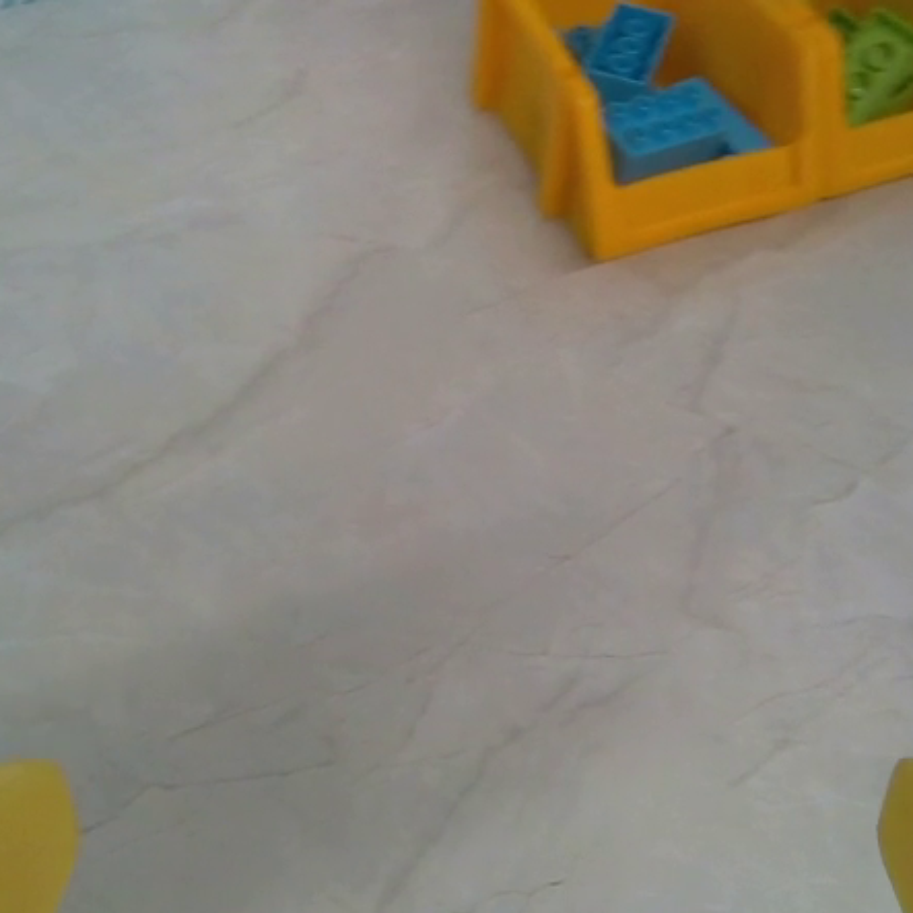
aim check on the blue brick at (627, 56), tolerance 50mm Nope
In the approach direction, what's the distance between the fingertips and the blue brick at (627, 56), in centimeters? 38cm
